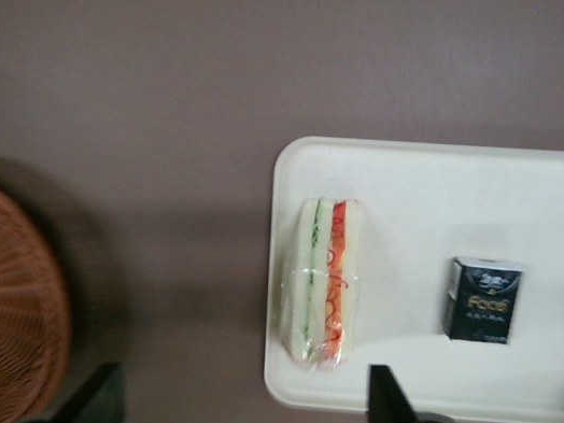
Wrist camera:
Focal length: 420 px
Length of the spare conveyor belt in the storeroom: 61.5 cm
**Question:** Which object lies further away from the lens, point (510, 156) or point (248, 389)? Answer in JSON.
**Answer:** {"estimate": "point (248, 389)"}

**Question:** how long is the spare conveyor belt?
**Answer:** The spare conveyor belt is 61.5 cm long.

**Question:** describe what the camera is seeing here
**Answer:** A wrapped sandwich and a small dark packet sit on a white tray on a brownish-grey surface, with part of a woven brown basket at the left and dark gripper tips along the bottom edge.

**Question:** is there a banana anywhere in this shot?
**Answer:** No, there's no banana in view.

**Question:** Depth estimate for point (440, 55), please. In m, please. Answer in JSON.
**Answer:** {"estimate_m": 0.359}

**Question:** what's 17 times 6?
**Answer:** 17 times 6 is 102.

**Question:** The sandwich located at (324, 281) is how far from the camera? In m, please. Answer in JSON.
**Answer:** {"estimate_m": 0.359}

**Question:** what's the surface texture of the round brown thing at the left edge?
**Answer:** It has a woven, wicker-like texture.

